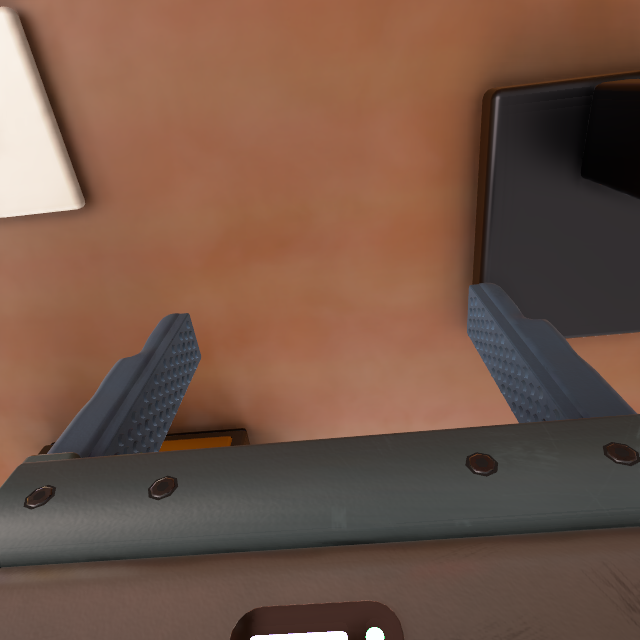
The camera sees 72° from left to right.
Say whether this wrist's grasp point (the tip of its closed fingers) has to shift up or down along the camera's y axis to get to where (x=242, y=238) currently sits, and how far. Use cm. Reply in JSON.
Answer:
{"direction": "up", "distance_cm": 4.2}

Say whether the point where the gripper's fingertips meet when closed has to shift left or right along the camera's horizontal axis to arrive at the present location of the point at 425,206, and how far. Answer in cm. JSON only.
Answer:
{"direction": "right", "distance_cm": 4.7}

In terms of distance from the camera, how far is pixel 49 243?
0.22 m

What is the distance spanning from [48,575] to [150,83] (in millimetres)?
192

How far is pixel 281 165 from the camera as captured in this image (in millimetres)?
205

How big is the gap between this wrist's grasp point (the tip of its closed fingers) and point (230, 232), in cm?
8.6

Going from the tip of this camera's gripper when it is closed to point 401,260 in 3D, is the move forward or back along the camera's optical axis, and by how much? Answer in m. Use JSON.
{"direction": "forward", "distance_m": 0.062}

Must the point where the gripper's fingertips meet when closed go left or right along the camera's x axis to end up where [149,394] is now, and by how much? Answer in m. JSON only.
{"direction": "left", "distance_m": 0.051}

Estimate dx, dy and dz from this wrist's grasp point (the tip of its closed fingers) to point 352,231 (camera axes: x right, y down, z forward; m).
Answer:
(0.013, -0.045, 0.055)

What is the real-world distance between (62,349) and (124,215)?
0.308 ft

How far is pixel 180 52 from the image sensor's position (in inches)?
7.24

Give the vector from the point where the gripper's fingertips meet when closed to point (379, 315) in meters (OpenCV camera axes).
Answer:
(0.029, -0.003, 0.077)

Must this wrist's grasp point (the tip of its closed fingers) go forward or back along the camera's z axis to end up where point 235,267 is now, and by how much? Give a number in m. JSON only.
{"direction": "forward", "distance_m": 0.065}

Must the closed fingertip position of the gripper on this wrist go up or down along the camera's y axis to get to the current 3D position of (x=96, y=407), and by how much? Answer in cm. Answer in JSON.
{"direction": "down", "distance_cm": 2.2}

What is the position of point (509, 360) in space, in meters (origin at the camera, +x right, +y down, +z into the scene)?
(0.053, 0.011, 0.123)

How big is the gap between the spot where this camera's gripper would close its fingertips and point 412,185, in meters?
0.09

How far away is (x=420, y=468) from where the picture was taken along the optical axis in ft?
0.23

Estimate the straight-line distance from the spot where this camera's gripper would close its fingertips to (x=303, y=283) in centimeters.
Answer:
7.3

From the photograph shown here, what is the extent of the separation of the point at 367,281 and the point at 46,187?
0.16 m

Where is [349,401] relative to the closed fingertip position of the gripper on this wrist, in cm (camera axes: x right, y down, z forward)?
(1.5, 4.9, 10.5)
